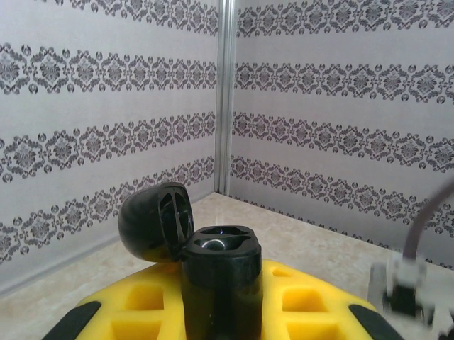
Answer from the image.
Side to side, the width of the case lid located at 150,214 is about 2 cm.
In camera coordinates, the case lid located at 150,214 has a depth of 7 cm.
